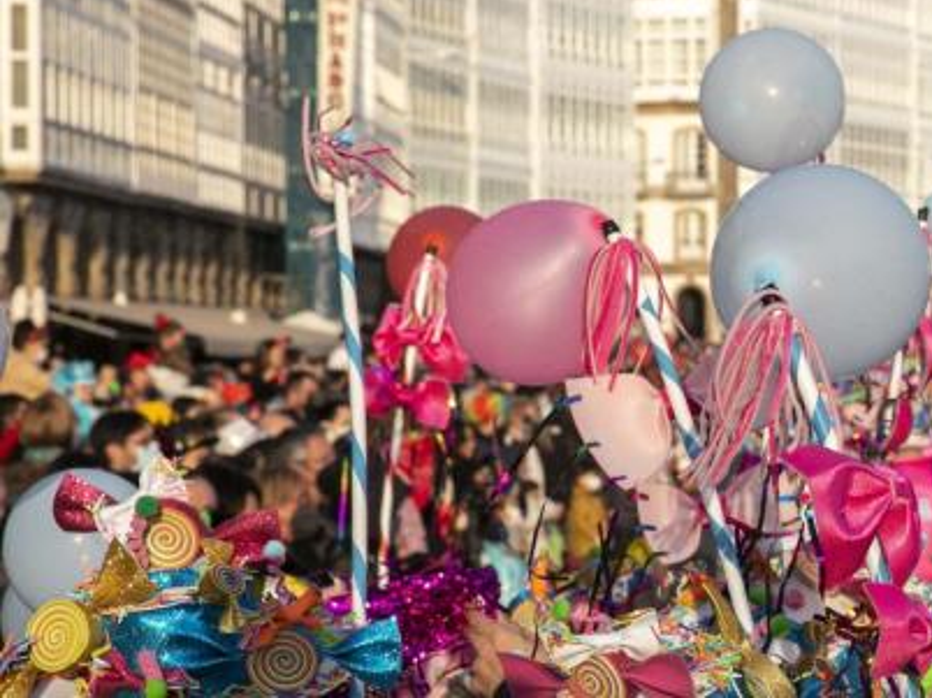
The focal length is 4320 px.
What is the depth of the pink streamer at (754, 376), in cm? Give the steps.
Opposite edges: (786, 300), (710, 485)
Physical size ≈ 40.3 cm
Size in pixels = √((786 − 710)² + (485 − 300)²) = 200 px
Distance = focal length × physical size ÷ size in pixels = 4320 × 40.3 ÷ 200 = 870.5 cm
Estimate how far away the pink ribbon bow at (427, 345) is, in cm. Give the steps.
Opposite edges: (374, 330), (468, 367)
Physical size ≈ 33.2 cm
Size in pixels = √((468 − 374)² + (367 − 330)²) = 101 px
Distance = focal length × physical size ÷ size in pixels = 4320 × 33.2 ÷ 101 = 1420.0 cm
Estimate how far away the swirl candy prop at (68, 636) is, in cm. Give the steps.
Opposite edges: (63, 597), (63, 672)
Physical size ≈ 12.5 cm
Size in pixels = 672 − 597 = 75 px
Distance = focal length × physical size ÷ size in pixels = 4320 × 12.5 ÷ 75 = 720.0 cm
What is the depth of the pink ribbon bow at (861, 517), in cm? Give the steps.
Opposite edges: (830, 449), (830, 589)
Physical size ≈ 25.8 cm
Size in pixels = 589 − 449 = 140 px
Distance = focal length × physical size ÷ size in pixels = 4320 × 25.8 ÷ 140 = 796.1 cm
